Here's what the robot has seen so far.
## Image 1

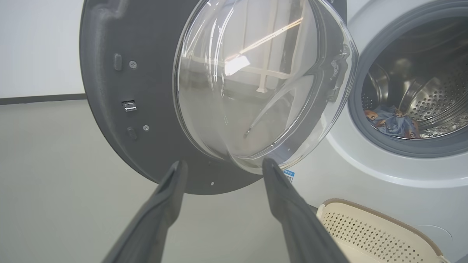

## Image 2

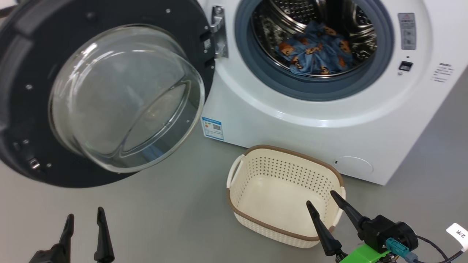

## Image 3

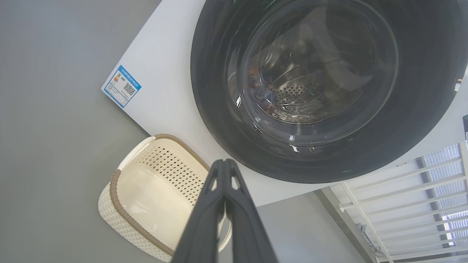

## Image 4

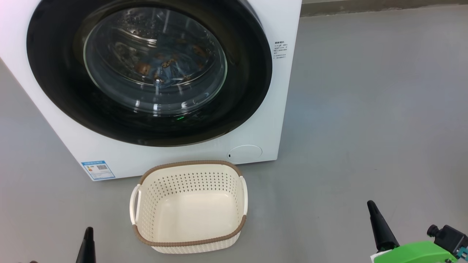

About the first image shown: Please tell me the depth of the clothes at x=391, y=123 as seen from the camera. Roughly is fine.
53 centimeters.
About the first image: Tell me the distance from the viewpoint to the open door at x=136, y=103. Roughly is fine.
21 centimeters.
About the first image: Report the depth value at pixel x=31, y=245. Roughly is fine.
48 centimeters.
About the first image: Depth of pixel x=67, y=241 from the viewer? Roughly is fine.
50 centimeters.
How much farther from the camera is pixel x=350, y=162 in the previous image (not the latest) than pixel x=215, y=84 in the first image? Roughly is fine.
19 centimeters.
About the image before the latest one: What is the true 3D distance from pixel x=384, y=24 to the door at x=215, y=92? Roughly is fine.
31 centimeters.
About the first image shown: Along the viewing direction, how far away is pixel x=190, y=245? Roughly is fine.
53 centimeters.
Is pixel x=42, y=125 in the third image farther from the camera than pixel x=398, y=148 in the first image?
No.
